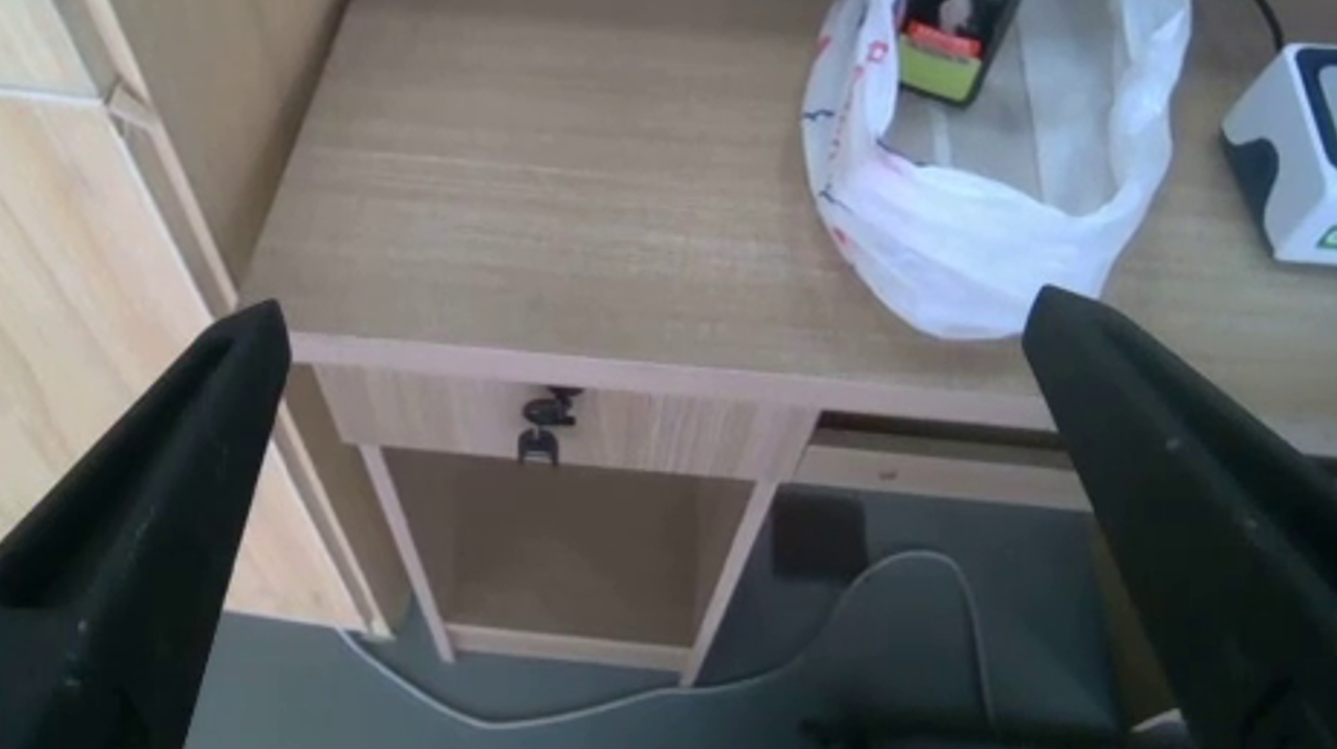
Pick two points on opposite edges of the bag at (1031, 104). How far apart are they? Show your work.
Actual size ≈ 19.7 cm
Edge pixels: (805, 104), (1167, 104)
Apparent size = 1167 − 805 = 362 px
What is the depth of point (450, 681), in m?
1.124
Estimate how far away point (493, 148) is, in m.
0.582
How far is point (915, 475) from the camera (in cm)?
60.3
